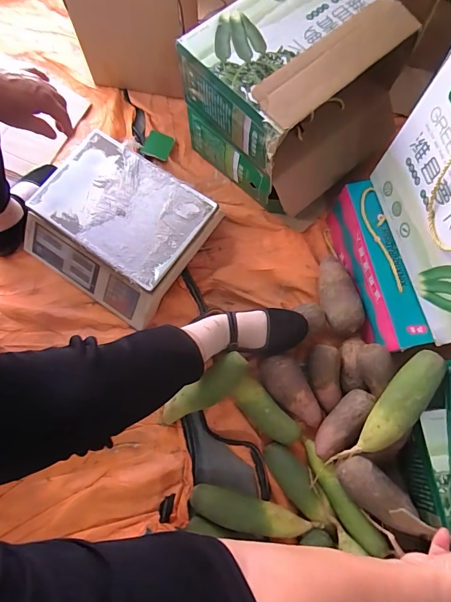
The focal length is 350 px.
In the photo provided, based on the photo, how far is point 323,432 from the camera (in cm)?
64.2

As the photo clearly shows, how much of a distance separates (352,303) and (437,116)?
0.334 meters

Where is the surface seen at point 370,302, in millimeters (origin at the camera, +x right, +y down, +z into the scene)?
(280, 2, 681)

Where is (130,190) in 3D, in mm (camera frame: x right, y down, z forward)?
(-202, -234, 749)

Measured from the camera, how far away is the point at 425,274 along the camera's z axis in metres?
0.604

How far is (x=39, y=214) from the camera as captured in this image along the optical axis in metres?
0.736

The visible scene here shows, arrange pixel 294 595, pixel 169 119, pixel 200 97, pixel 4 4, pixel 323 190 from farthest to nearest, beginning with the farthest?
pixel 4 4
pixel 169 119
pixel 323 190
pixel 200 97
pixel 294 595

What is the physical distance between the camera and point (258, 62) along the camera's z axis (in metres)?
0.616

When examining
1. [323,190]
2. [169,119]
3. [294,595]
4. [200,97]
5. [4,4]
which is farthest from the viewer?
[4,4]

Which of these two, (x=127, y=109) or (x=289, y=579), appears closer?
(x=289, y=579)

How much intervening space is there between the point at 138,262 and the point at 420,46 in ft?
2.992

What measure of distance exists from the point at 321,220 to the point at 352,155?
157 mm

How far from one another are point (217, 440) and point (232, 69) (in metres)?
0.687

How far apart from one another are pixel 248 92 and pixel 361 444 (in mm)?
618

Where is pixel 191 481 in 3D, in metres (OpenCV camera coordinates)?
(-0.065, 0.343, 0.672)

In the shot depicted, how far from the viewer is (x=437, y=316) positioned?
603 mm

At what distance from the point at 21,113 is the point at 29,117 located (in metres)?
0.011

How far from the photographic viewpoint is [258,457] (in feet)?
2.241

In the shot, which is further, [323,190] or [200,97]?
[323,190]

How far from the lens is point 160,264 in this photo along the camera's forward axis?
69.7 centimetres

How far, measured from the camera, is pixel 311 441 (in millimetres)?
684

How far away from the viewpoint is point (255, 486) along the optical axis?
67.9cm
